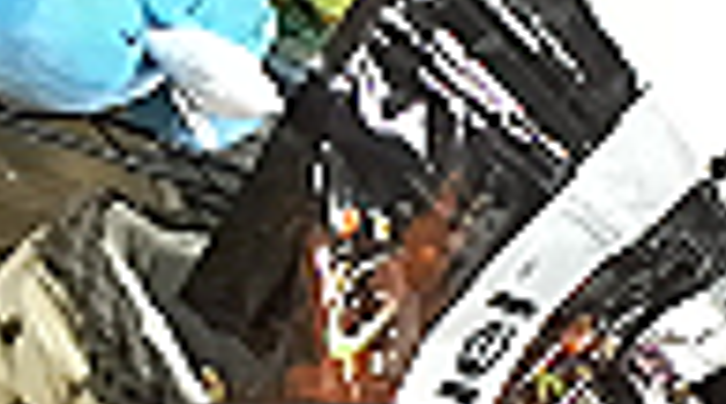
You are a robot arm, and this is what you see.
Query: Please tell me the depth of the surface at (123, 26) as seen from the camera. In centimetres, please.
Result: 32.2
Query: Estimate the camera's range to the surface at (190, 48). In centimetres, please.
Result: 33.1
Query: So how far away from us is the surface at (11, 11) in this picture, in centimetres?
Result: 29.9
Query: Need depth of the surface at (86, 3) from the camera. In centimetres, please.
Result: 31.1
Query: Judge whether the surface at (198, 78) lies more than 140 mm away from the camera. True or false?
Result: true
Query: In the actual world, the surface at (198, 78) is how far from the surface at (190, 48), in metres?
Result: 0.015
